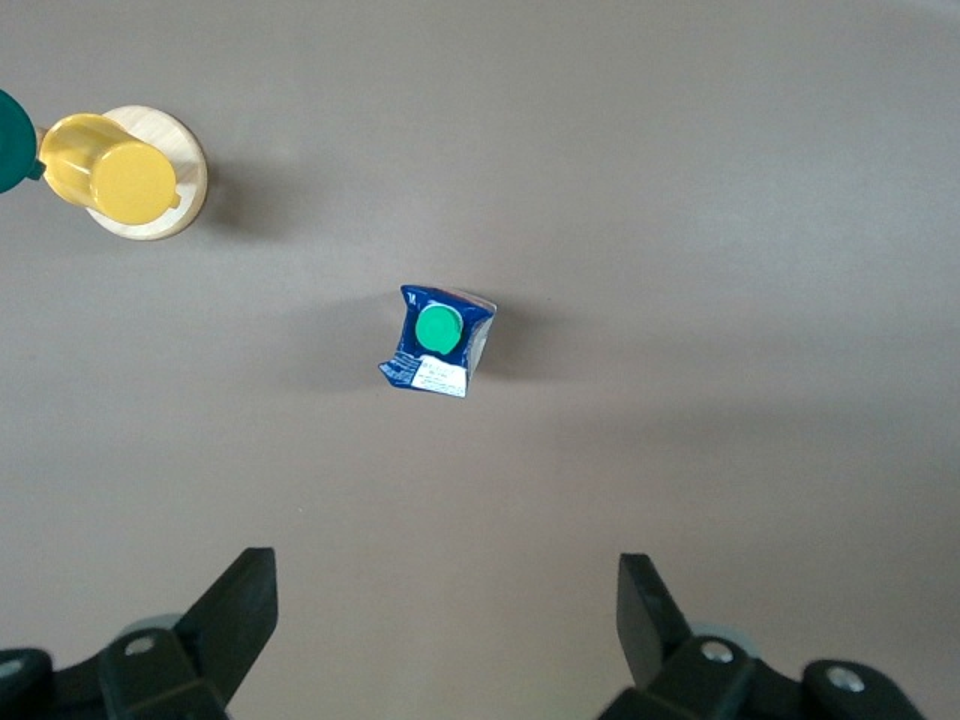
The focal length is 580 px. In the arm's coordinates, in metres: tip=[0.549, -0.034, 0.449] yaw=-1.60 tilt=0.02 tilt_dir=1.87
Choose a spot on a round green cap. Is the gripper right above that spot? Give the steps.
Round green cap: at (438, 321)
Going straight down, the gripper lands at: (482, 384)
Offset right in the image ≈ -0.025 m
Offset up in the image ≈ 0.070 m
Image right, in the arm's axes = (cos(yaw), sin(yaw)) = (cos(-1.60), sin(-1.60)) = (-0.029, -1.000)
Image up, in the arm's axes = (-sin(yaw), cos(yaw)) = (1.000, -0.029)
Move = offset right · image right + offset up · image up = -0.025 · (-0.029, -1.000) + 0.070 · (1.000, -0.029) = (0.071, 0.023) m
Target = tip + move = (0.549, -0.034) + (0.071, 0.023) = (0.620, -0.011) m
Distance to move = √(0.071² + 0.023²) = 0.075 m
Lined up (within 0.02 m)? 0.075 ≥ 0.02, so no
